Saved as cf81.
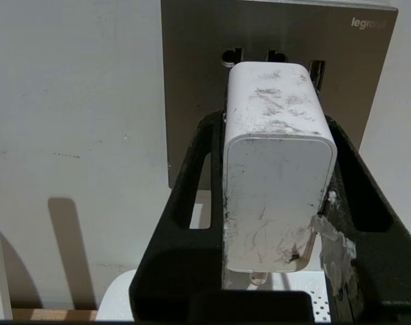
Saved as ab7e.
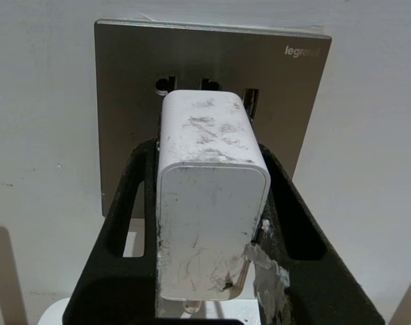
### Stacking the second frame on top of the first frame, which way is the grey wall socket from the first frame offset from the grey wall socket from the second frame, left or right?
right

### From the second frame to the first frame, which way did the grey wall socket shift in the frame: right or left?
right

